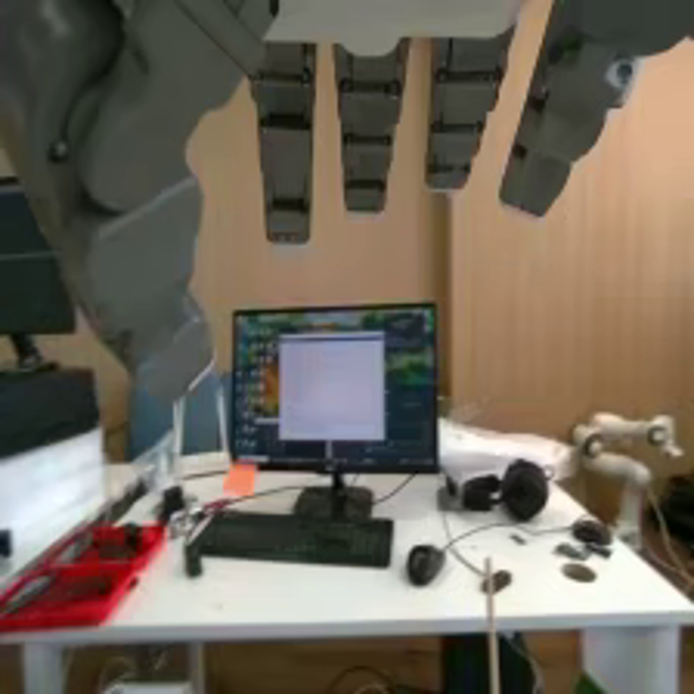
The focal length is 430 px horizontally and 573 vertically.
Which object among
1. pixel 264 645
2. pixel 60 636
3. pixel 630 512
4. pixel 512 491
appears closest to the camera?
pixel 60 636

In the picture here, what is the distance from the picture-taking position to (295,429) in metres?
1.112

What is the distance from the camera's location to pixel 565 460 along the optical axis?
1.165 meters

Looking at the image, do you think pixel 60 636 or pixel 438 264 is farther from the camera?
pixel 438 264

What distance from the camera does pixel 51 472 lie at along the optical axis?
3.656 ft

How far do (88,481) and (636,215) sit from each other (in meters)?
3.153

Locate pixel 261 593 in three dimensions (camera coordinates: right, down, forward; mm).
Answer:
(-168, 351, 795)

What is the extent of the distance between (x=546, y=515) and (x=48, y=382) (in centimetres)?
131.6

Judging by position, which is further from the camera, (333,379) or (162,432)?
(162,432)

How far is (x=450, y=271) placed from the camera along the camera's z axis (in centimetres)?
261.4

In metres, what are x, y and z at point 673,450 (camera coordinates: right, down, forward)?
(1.887, 0.464, 2.463)

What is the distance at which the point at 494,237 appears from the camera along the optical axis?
8.543 feet

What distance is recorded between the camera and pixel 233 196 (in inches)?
112.97

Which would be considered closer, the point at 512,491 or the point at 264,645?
the point at 512,491

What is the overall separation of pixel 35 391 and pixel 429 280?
7.391ft

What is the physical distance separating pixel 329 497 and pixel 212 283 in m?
2.063

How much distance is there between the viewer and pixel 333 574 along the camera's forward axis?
842 mm

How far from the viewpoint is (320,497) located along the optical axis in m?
1.136

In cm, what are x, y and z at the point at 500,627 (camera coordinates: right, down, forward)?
(25.4, 36.2, 71.8)

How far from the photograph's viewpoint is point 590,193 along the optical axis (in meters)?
2.667

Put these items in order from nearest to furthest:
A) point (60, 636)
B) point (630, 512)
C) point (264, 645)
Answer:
point (60, 636) → point (264, 645) → point (630, 512)

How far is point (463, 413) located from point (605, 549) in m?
1.466

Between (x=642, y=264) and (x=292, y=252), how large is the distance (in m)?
2.296
